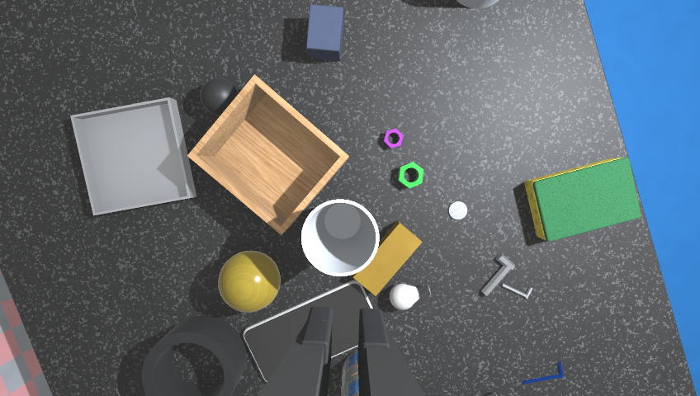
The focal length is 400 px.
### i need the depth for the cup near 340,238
458 millimetres

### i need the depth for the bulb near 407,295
439 millimetres

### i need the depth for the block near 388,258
441 millimetres

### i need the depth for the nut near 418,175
443 millimetres

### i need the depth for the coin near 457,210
458 millimetres

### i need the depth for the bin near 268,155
452 millimetres

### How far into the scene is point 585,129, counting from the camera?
453 millimetres

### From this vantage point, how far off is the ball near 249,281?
401 millimetres

